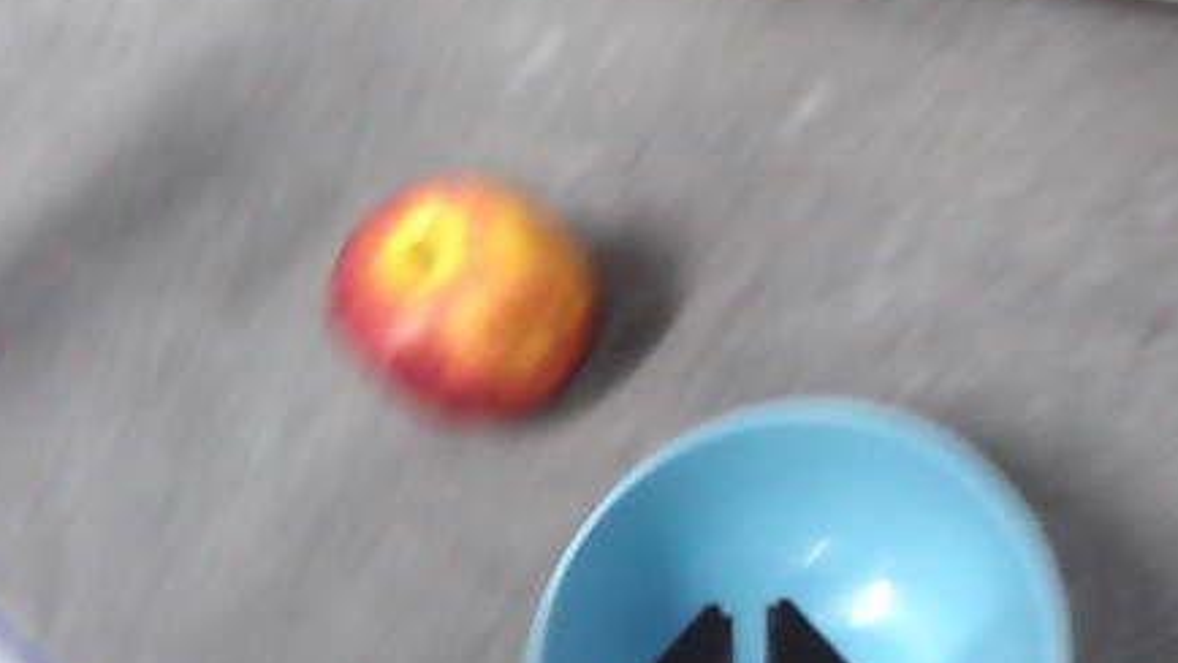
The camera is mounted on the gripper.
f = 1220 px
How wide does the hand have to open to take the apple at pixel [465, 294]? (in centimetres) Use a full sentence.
The estimated width of the apple at pixel [465, 294] is 7.9 cm.

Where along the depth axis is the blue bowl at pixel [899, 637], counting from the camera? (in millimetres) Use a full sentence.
The range from the camera to the blue bowl at pixel [899, 637] is 309 mm.

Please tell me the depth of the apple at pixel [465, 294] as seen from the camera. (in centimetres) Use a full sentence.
The apple at pixel [465, 294] is at a depth of 34.9 cm.

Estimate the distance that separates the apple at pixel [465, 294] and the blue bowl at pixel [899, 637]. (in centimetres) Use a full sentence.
The estimated distance from the blue bowl at pixel [899, 637] to the apple at pixel [465, 294] is 15.3 cm.

